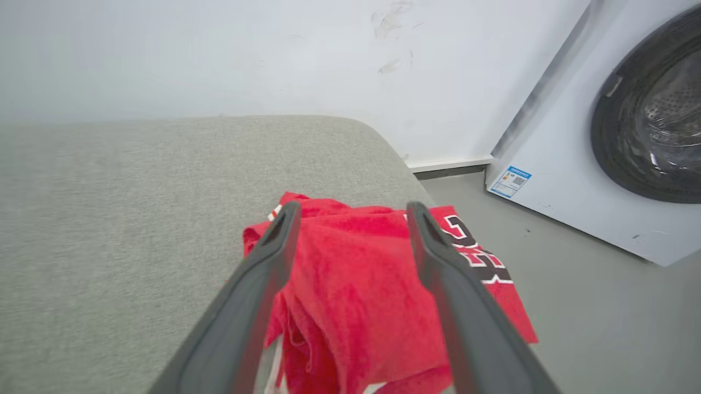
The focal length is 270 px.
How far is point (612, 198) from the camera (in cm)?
85.4
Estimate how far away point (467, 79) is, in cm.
67.7
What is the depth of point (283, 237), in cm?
8.7
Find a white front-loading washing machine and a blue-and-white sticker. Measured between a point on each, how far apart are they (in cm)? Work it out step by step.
White front-loading washing machine: pixel (553, 181), depth ≈ 87.9 cm
Blue-and-white sticker: pixel (511, 182), depth ≈ 93.1 cm
Difference across the image ≈ 11.4 cm
Depth difference = 93.1 − 87.9 = 5.2 cm
Straight-line distance = √(difference across the image² + depth difference²) = √(11.4² + 5.2²) = 12.5 cm
